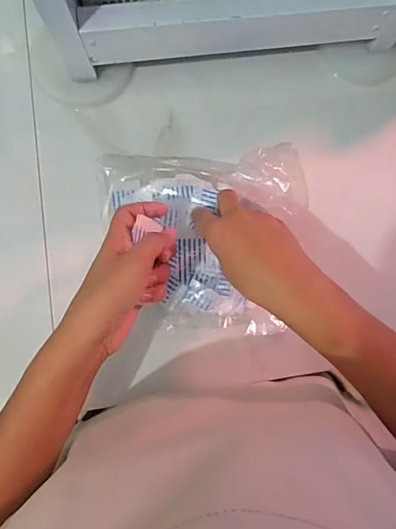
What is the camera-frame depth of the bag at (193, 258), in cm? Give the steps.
Opposite edges: (105, 204), (308, 204)
Real size across the view ≈ 19.8 cm
Size in pixels = 308 - 105 = 203 px
Focal length ≈ 420 px
Depth = focal length * real size / size in pixels = 420 * 19.8 / 203 = 41.0 cm
